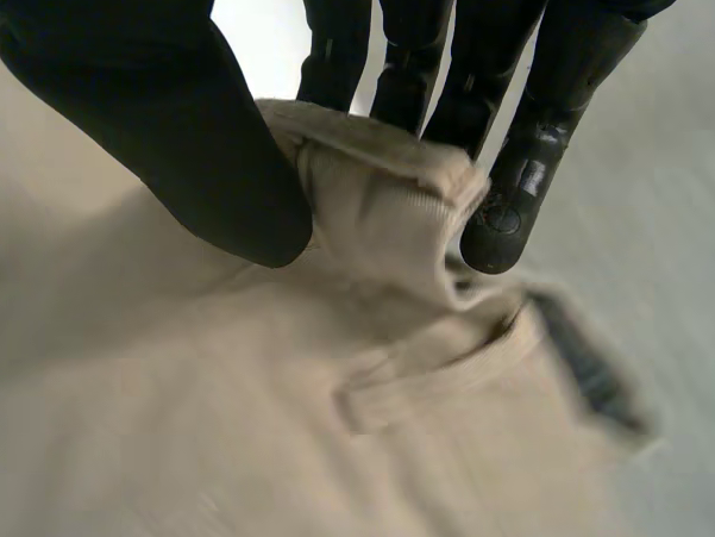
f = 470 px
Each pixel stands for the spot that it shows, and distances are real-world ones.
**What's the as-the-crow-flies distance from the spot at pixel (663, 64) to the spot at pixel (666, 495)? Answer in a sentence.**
I'd say 50.8 centimetres.

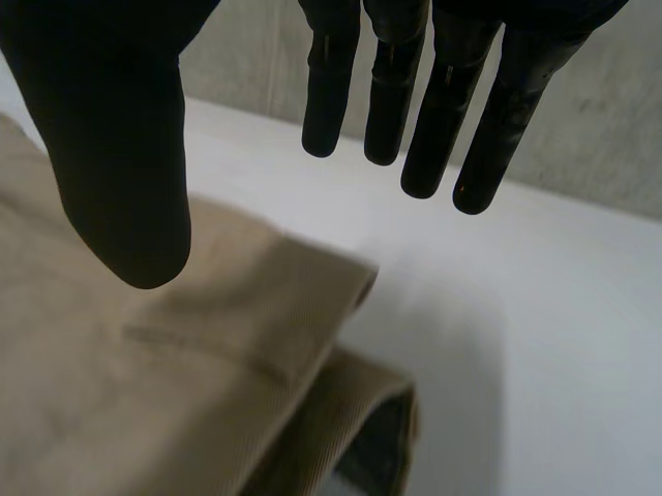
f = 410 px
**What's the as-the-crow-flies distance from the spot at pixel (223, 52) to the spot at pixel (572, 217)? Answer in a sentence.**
I'd say 53.0 centimetres.

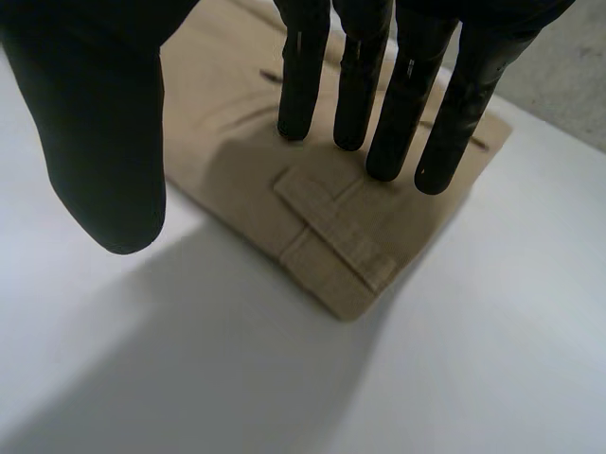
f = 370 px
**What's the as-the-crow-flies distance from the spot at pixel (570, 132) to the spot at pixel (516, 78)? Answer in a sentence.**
I'd say 12.3 centimetres.

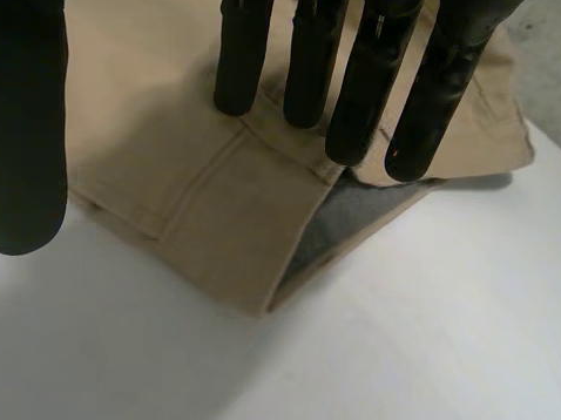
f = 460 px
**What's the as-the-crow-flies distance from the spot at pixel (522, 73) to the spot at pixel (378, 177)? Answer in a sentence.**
I'd say 46.2 centimetres.

